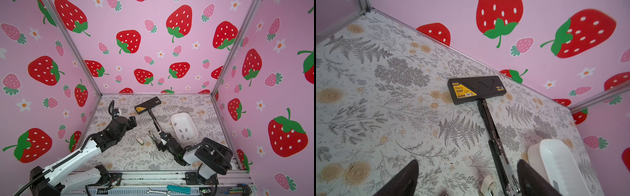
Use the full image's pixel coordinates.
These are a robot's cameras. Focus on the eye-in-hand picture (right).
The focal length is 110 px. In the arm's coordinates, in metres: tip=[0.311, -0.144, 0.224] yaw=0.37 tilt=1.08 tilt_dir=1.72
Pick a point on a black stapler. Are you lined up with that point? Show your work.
Black stapler: at (494, 135)
Where the gripper would land if it went straight down: (432, 173)
Offset right in the image ≈ 0.175 m
Offset up in the image ≈ 0.098 m
Image right, in the arm's axes = (cos(yaw), sin(yaw)) = (cos(0.37), sin(0.37)) = (0.932, 0.362)
Image up, in the arm's axes = (-sin(yaw), cos(yaw)) = (-0.362, 0.932)
Move = offset right × image right + offset up × image up = 0.175 × (0.932, 0.362) + 0.098 × (-0.362, 0.932) = (0.128, 0.155) m
Goal = tip + move = (0.311, -0.144) + (0.128, 0.155) = (0.439, 0.011) m
Distance to move = √(0.128² + 0.155²) = 0.201 m
Lined up (within 0.02 m)? 0.201 ≥ 0.02, so no
